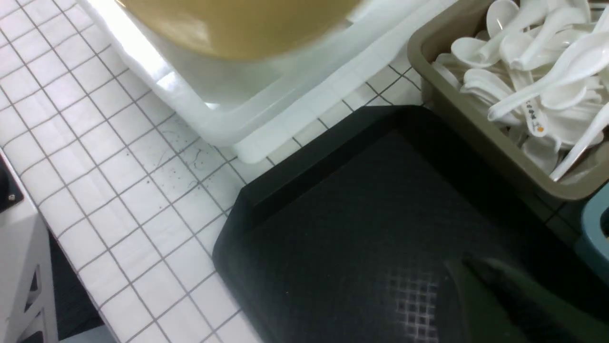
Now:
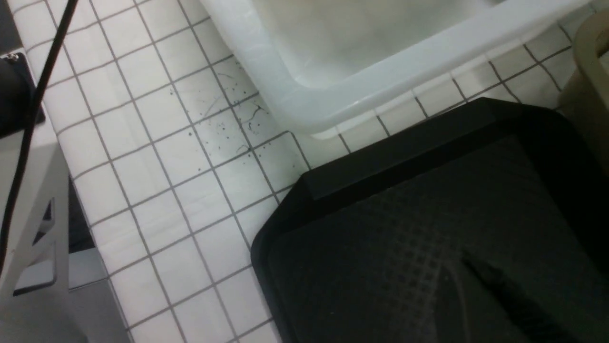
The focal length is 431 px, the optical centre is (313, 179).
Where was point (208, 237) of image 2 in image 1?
[176, 258]
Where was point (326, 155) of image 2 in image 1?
[257, 172]
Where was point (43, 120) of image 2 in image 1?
[22, 198]
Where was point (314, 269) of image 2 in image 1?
[266, 262]
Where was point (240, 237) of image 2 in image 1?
[202, 252]
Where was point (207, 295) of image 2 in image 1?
[184, 303]
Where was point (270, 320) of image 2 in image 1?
[239, 311]
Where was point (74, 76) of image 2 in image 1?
[45, 157]
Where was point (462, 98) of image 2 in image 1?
[351, 111]
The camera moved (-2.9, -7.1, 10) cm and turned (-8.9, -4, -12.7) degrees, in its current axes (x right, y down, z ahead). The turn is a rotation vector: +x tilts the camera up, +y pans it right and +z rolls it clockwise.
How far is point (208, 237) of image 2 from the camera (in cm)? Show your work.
Same point in image 1: (176, 258)
Lens distortion: small
Without the rotation = (176, 258) rotated by (8.9, 4, 12.7) degrees = (203, 162)
Parallax in y = 162 − 237 = -75 px
Pixels from centre = 162 − 179 = -17 px
Depth = (focal length × move down − pixels from centre × move ahead) / parallax = (431 × (-7.1) − (-17) × 10) / (-75) = (-3060.1 − (-170)) / (-75) = -2890.1 / (-75) = 38.5 cm
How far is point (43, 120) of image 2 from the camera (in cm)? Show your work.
Same point in image 1: (22, 198)
Lens distortion: small
Without the rotation = (22, 198) rotated by (8.9, 4, 12.7) degrees = (70, 72)
Parallax in y = 72 − 120 = -48 px
Pixels from centre = 72 − 179 = -107 px
Depth = (focal length × move down − pixels from centre × move ahead) / parallax = (431 × (-7.1) − (-107) × 10) / (-48) = (-3060.1 − (-1070)) / (-48) = -1990.1 / (-48) = 41.5 cm
